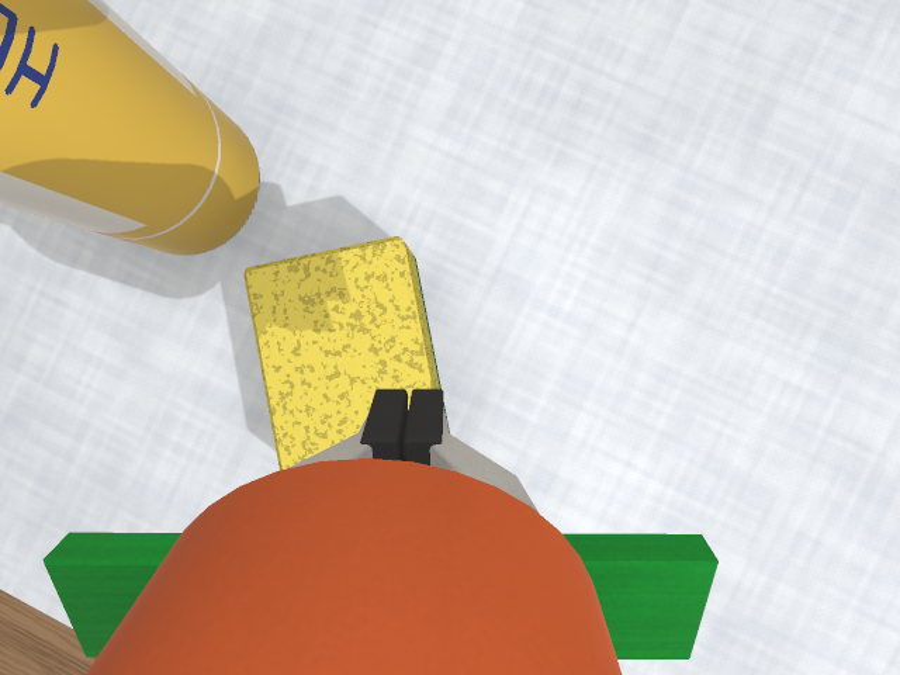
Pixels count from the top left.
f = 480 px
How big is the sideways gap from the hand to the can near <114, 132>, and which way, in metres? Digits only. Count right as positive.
-0.081
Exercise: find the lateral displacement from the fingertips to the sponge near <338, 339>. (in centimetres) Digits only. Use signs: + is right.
-3.0
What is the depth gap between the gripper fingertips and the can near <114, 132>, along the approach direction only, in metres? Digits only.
0.039
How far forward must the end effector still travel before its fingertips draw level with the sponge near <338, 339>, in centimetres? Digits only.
5.6
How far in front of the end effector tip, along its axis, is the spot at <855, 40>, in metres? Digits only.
0.131
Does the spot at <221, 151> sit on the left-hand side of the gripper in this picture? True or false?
true
